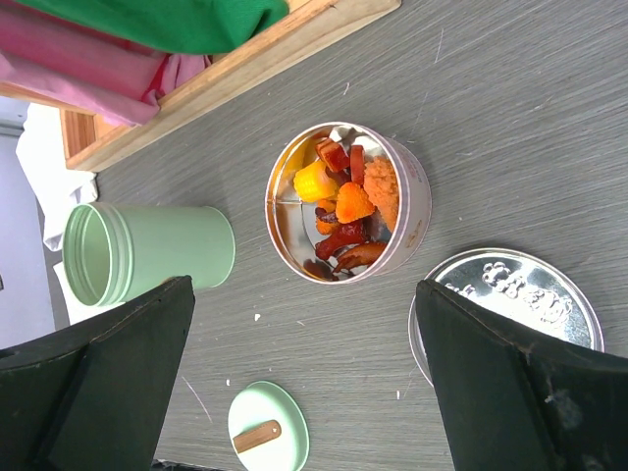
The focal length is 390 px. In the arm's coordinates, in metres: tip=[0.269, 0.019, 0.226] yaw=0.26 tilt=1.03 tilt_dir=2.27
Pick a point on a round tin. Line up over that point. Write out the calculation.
Round tin: pixel (511, 284)
Where the gripper would land: (453, 262)
Gap right in the image ≈ 0.045 m
Gap up in the image ≈ -0.015 m
Image right, in the arm's axes = (cos(yaw), sin(yaw)) = (cos(0.26), sin(0.26)) = (0.966, 0.257)
Image up, in the arm's axes = (-sin(yaw), cos(yaw)) = (-0.257, 0.966)
Move = gap right × image right + gap up × image up = 0.045 × (0.966, 0.257) + (-0.015) × (-0.257, 0.966) = (0.047, -0.003) m
Goal = tip + move = (0.269, 0.019) + (0.047, -0.003) = (0.316, 0.016) m
Length of the move = √(0.047² + (-0.003)²) = 0.047 m
Lined up to begin with (within 0.02 m)? 0.047 ≥ 0.02, so no
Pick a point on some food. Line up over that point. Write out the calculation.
Food: pixel (354, 206)
Where the gripper would land: (453, 262)
Gap right in the image ≈ -0.071 m
Gap up in the image ≈ 0.048 m
Image right, in the arm's axes = (cos(yaw), sin(yaw)) = (cos(0.26), sin(0.26)) = (0.966, 0.257)
Image up, in the arm's axes = (-sin(yaw), cos(yaw)) = (-0.257, 0.966)
Move = gap right × image right + gap up × image up = -0.071 × (0.966, 0.257) + 0.048 × (-0.257, 0.966) = (-0.081, 0.028) m
Goal = tip + move = (0.269, 0.019) + (-0.081, 0.028) = (0.188, 0.047) m
Length of the move = √((-0.081)² + 0.028²) = 0.086 m
Lined up to begin with (within 0.02 m)? 0.086 ≥ 0.02, so no
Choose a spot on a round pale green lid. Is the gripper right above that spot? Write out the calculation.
Round pale green lid: pixel (262, 402)
Where the gripper would land: (453, 262)
Gap right in the image ≈ -0.205 m
Gap up in the image ≈ -0.163 m
Image right, in the arm's axes = (cos(yaw), sin(yaw)) = (cos(0.26), sin(0.26)) = (0.966, 0.257)
Image up, in the arm's axes = (-sin(yaw), cos(yaw)) = (-0.257, 0.966)
Move = gap right × image right + gap up × image up = -0.205 × (0.966, 0.257) + (-0.163) × (-0.257, 0.966) = (-0.156, -0.210) m
Goal = tip + move = (0.269, 0.019) + (-0.156, -0.210) = (0.113, -0.191) m
Length of the move = √((-0.156)² + (-0.210)²) = 0.262 m
Lined up (within 0.02 m)? 0.262 ≥ 0.02, so no
